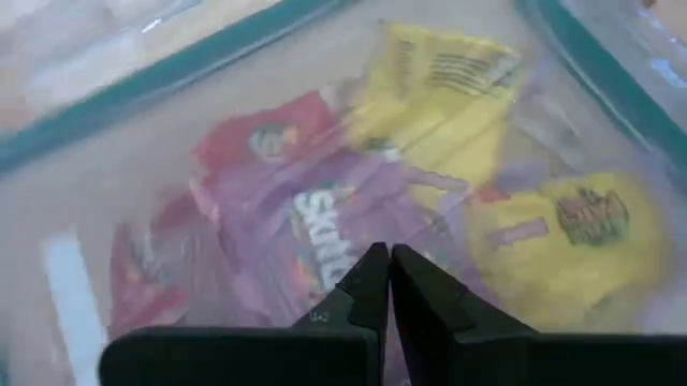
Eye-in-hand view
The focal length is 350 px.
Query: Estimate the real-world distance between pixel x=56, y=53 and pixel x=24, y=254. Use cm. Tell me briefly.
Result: My estimate is 14.1 centimeters.
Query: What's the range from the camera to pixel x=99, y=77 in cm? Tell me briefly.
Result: Around 23.3 centimeters.
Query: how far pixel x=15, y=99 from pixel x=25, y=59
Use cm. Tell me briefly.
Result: It comes to 3.1 centimeters.
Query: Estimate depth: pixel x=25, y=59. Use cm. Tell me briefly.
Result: I'd estimate 23.8 centimeters.
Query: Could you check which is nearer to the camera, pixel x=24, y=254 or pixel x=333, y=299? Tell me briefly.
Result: Pixel x=333, y=299 is closer.
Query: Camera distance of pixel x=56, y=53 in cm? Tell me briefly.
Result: Roughly 23.9 centimeters from the viewpoint.
